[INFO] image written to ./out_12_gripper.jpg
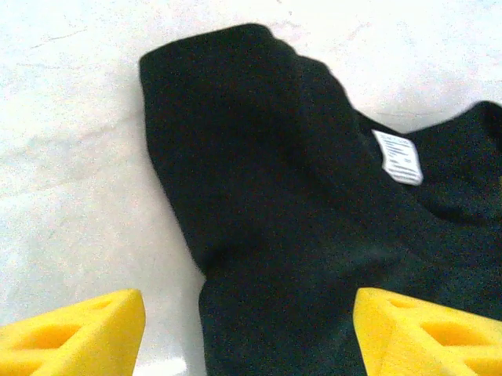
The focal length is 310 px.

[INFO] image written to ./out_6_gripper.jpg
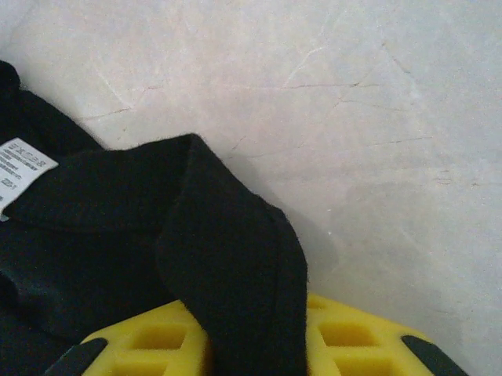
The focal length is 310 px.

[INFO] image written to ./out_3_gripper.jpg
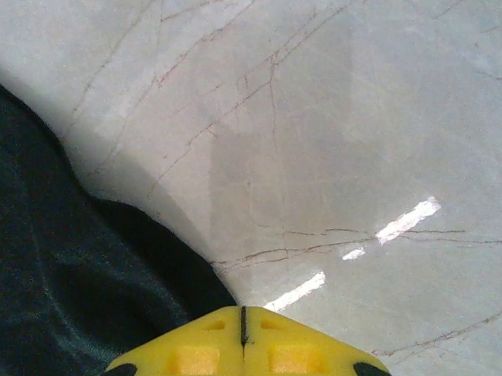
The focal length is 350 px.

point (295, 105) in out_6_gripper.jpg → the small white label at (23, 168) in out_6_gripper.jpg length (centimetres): 11
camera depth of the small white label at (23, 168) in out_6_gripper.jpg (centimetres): 12
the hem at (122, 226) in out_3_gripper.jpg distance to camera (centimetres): 11
